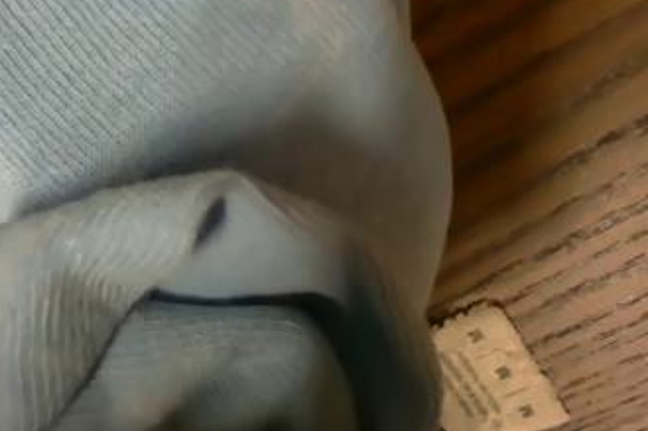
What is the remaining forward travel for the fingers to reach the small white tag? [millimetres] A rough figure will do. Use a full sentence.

In the pointing direction, the distance still to close between the jaws and the small white tag is 7mm.

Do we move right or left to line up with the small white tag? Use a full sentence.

Relative to the gripper, the small white tag is on the right.

